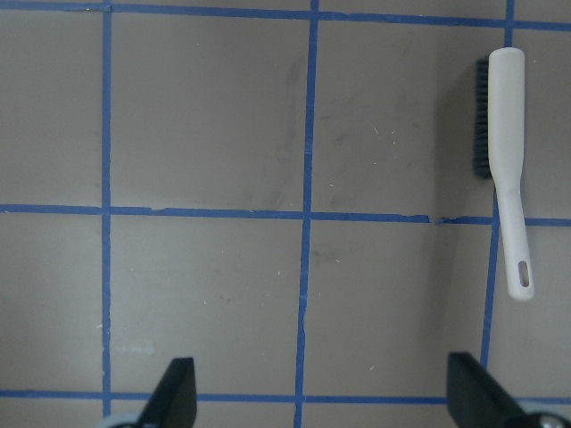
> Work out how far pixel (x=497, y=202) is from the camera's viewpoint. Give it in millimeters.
The depth is 511 millimeters.
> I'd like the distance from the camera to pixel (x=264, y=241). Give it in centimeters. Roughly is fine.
Somewhere near 51 centimeters.
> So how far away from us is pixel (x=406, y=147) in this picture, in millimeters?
That's 502 millimeters.
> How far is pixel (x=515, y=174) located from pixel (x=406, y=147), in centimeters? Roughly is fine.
12 centimeters
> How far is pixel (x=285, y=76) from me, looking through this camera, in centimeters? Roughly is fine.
Roughly 49 centimeters from the viewpoint.
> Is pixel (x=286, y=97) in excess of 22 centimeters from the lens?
yes
